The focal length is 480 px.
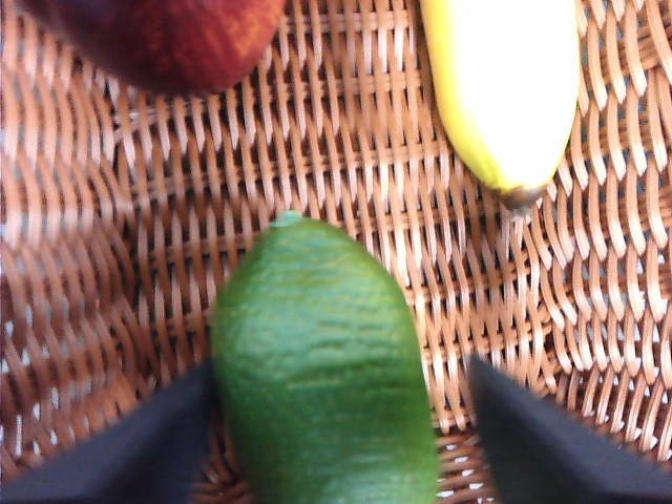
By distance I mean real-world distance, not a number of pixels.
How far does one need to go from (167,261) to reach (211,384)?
0.176ft

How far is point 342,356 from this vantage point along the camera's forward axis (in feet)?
0.332

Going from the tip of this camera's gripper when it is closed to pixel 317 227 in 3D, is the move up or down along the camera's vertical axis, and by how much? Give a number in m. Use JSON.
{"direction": "up", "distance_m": 0.036}

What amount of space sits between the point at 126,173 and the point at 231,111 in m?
0.037

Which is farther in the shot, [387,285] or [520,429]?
[387,285]

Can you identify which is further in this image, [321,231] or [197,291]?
[197,291]

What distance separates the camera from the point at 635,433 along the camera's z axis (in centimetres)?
14.2

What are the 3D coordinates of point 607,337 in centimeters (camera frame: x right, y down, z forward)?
(8.2, 2.6, 14.9)

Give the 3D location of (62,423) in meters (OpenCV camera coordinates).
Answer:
(-0.069, 0.042, 0.117)

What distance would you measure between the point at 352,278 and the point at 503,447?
0.046 meters

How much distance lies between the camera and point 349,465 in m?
0.100

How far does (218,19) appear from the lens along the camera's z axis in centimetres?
10.5

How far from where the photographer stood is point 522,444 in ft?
0.283

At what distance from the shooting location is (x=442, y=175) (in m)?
0.159

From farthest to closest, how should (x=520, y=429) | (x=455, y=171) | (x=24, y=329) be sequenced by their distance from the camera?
(x=455, y=171), (x=24, y=329), (x=520, y=429)

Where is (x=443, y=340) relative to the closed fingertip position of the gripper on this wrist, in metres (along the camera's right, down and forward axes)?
(0.033, 0.000, 0.039)

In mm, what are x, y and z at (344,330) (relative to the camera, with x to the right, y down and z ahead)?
(0, 17, 103)

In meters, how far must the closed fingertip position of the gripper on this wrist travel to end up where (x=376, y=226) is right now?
0.053

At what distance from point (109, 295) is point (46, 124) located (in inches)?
1.90

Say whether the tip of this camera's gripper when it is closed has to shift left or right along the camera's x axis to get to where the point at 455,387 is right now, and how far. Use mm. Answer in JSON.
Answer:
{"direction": "right", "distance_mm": 36}

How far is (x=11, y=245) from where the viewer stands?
4.31 inches

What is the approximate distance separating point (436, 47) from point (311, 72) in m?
0.040

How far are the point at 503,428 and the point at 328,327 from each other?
0.132 feet

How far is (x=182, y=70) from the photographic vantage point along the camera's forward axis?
112 mm

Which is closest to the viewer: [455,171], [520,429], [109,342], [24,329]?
[520,429]

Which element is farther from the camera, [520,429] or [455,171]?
[455,171]

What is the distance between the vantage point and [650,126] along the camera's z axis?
0.129 m
